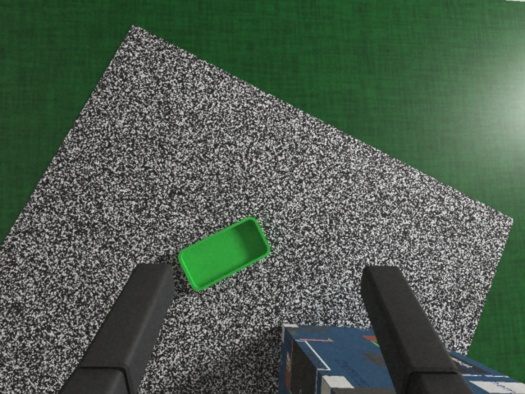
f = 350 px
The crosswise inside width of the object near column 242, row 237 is 1 in.
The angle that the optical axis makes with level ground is 80°.
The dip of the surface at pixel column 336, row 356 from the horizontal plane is 90°.
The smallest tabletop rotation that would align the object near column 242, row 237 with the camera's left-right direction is 27°.
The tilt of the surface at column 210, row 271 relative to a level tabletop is 0°.
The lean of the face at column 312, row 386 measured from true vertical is 0°.
